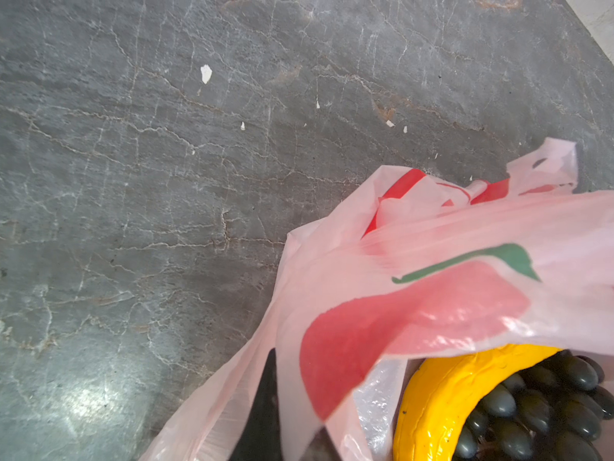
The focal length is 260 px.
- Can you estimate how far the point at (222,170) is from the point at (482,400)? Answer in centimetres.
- 21.1 cm
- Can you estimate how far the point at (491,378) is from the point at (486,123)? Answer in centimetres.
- 18.8 cm
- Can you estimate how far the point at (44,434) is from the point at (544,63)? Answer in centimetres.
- 46.2 cm
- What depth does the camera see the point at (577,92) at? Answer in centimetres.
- 29.8 cm
